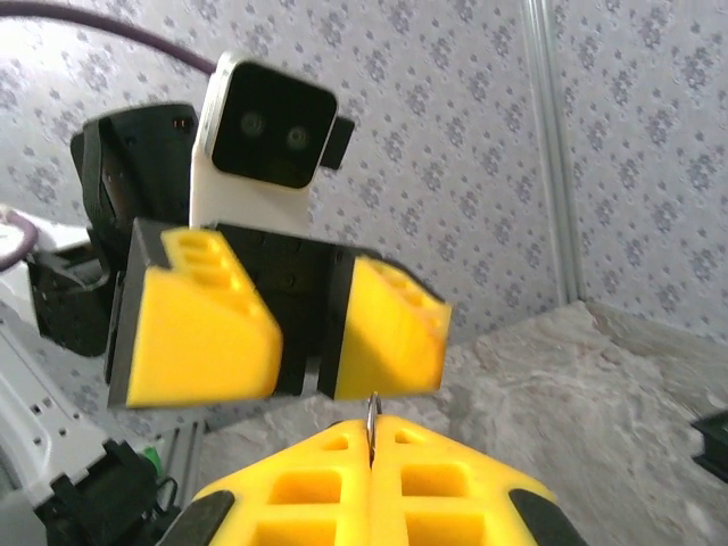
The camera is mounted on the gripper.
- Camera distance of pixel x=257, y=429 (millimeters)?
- 673 millimeters
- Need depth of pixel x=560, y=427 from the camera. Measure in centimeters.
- 51.7 centimeters
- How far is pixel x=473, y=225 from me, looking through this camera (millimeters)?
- 813 millimeters
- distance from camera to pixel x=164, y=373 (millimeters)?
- 102 millimeters
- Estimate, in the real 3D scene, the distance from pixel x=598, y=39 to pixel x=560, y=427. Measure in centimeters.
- 57.8 centimeters
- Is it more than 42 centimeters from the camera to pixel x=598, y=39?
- Yes
